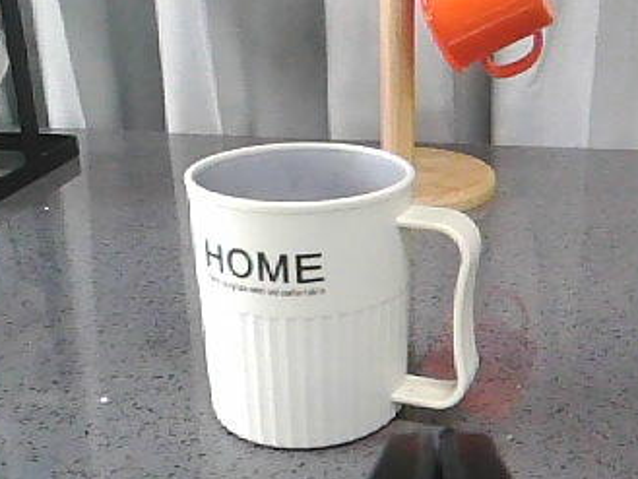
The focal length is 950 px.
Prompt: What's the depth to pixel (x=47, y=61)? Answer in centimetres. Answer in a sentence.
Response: The camera is separated from pixel (x=47, y=61) by 82.3 centimetres.

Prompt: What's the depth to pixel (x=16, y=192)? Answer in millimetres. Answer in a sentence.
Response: Pixel (x=16, y=192) lies at roughly 664 millimetres from the camera.

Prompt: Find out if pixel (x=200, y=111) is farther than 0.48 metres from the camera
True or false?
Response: true

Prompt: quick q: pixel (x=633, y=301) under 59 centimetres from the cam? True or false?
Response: true

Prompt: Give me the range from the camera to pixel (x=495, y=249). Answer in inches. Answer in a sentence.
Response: Pixel (x=495, y=249) is at a depth of 21.1 inches.

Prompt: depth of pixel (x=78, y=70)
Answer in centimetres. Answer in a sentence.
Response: Pixel (x=78, y=70) sits 81.8 centimetres from the camera.

